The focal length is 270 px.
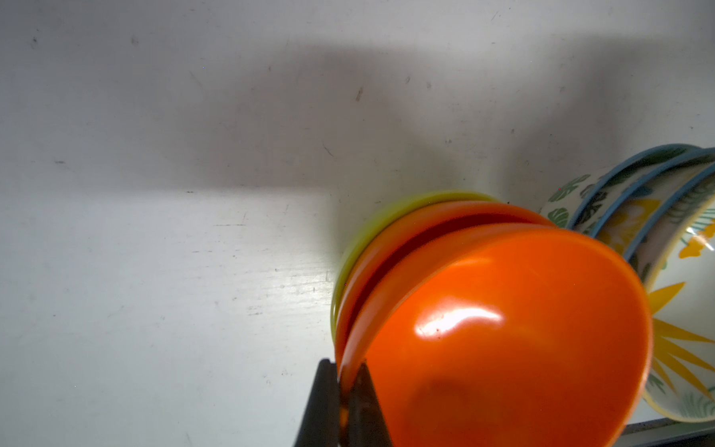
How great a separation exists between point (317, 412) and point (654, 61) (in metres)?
0.281

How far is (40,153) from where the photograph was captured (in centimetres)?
12.8

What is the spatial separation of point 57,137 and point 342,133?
0.478ft

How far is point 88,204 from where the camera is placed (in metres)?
0.138

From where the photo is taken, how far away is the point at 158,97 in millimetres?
133

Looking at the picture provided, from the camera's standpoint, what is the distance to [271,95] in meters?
0.144

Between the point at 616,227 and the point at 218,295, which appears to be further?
the point at 218,295

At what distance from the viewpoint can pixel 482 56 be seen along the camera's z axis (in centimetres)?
16.2

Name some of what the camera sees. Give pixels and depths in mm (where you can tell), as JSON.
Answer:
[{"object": "lime-green bowl", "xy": [381, 219]}, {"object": "top orange bowl", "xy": [506, 339], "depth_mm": 133}]

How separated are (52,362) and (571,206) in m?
0.314

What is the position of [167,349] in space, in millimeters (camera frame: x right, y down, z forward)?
(-123, 77, 168)

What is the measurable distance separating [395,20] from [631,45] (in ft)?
0.525

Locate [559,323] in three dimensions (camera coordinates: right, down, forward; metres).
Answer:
(0.086, 0.040, 0.119)

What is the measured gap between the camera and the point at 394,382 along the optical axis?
0.128 meters

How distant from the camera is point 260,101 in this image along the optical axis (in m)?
0.143

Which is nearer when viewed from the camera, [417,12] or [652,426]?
[417,12]

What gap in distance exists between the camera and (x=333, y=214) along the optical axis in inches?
6.63

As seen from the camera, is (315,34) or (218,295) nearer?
(315,34)
